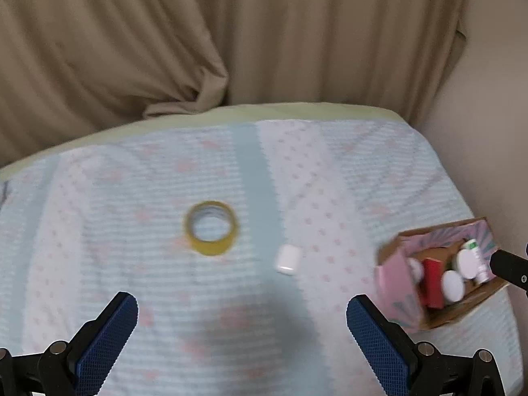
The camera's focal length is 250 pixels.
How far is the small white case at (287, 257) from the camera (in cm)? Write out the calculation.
Real span ≈ 5.3 cm
Edges: (284, 274), (291, 245)
Span in pixels = √((291 − 284)² + (274 − 245)²) = 30 px
Depth = focal length × real span ÷ span in pixels = 250 × 5.3 ÷ 30 = 44.2 cm
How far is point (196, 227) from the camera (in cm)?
46.6
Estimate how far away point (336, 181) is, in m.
0.529
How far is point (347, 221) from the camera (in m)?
0.474
